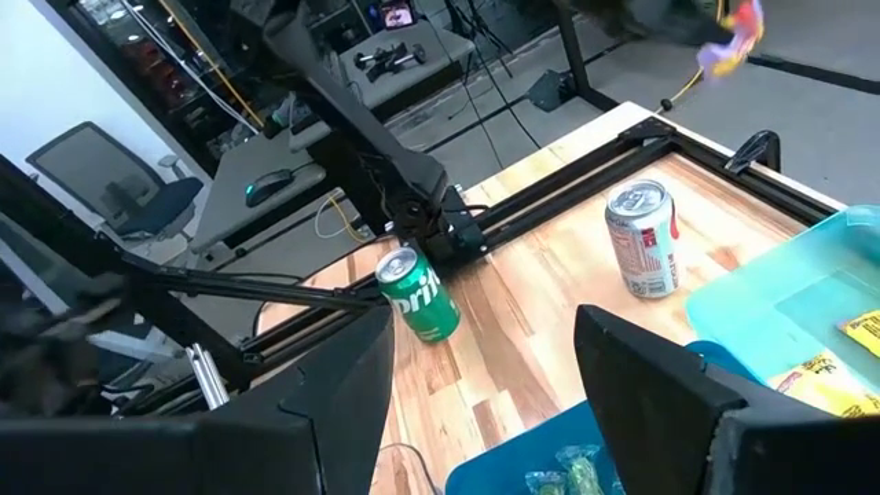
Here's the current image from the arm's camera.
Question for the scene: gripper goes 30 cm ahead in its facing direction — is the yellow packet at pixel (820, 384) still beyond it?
No
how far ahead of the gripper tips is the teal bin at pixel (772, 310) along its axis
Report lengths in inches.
11.0
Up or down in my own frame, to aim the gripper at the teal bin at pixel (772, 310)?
down
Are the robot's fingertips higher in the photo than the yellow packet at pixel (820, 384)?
Yes
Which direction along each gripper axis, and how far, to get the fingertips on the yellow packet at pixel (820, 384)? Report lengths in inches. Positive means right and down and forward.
[11.1, 6.6, 7.6]
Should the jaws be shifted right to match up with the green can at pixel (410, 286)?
No
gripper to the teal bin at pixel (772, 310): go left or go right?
right
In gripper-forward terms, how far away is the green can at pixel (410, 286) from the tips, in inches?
14.5
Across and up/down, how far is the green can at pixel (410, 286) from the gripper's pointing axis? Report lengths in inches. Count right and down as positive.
[-2.2, 6.5]
